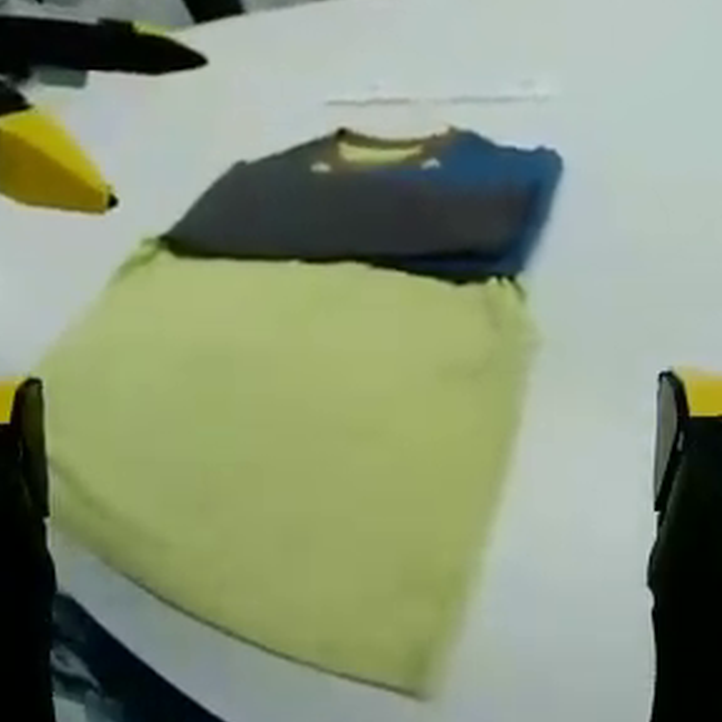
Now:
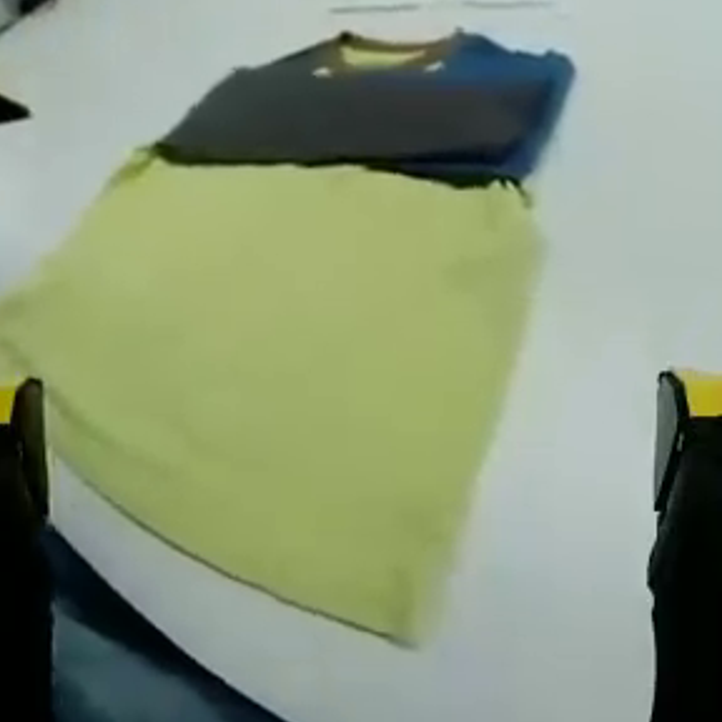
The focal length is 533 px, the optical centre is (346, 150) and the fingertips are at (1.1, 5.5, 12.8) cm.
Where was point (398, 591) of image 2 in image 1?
[410, 651]
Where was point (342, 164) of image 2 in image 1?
[343, 260]
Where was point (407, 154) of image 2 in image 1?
[406, 252]
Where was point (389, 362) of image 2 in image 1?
[396, 449]
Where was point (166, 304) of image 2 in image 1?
[179, 395]
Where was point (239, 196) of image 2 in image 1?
[244, 291]
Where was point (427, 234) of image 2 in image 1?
[426, 330]
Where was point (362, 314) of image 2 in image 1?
[369, 405]
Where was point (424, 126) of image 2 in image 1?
[422, 225]
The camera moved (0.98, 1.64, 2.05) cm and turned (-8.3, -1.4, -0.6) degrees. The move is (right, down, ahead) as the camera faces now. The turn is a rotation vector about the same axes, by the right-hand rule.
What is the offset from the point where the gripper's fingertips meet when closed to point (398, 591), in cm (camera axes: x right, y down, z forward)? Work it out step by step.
Match in image 1: (410, 651)
Lens distortion: too large to triangulate
Depth by eye ≈ 14.5 cm
Right of the camera ≈ 1.9 cm
Down from the camera ≈ 16.2 cm
Offset = (right, down, depth) − fingertips = (1.9, 16.2, 14.5) − (1.1, 5.5, 12.8) = (0.8, 10.7, 1.7) cm
Would closing now pinch that exact spot? no
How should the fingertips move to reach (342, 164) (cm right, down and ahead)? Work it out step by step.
Match in image 1: (343, 260)
Lens distortion: too large to triangulate
Depth by eye ≈ 37.7 cm
Right of the camera = (x − centre x) × depth ÷ focal length = (342 − 346) × 37.7 ÷ 533 = -0.3 cm
Down from the camera = (y − centre y) × depth ÷ focal length = (164 − 150) × 37.7 ÷ 533 = 1.0 cm
Offset = (right, down, depth) − fingertips = (-0.3, 1.0, 37.7) − (1.1, 5.5, 12.8) = (-1.4, -4.5, 24.9) cm
Would closing now pinch that exact spot? no
